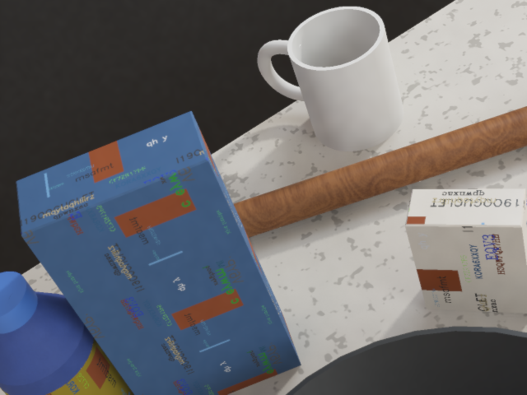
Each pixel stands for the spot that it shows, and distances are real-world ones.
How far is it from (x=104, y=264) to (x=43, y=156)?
1.719 ft

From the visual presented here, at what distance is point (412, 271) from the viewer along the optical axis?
580mm

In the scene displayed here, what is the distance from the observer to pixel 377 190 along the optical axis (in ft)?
2.022

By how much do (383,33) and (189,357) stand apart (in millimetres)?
251

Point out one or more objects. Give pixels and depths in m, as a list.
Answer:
- mug (345,91): 0.625 m

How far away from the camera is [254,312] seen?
51.3 cm

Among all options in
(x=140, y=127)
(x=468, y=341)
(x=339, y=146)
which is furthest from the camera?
(x=140, y=127)

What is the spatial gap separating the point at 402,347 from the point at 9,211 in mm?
586

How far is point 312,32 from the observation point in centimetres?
66.2

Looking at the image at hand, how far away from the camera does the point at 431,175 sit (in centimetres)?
61.7

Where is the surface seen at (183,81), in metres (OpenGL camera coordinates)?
(-0.085, 0.123, -0.996)

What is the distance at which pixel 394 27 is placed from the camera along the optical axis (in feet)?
3.640

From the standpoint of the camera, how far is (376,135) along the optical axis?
0.657 metres

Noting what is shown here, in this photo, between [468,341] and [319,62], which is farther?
[319,62]

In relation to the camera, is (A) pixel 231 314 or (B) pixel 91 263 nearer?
(B) pixel 91 263

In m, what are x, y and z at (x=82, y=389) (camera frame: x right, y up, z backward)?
(-0.097, -0.103, -0.507)

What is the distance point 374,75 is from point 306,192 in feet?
0.297

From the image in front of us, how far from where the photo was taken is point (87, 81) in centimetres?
93.8
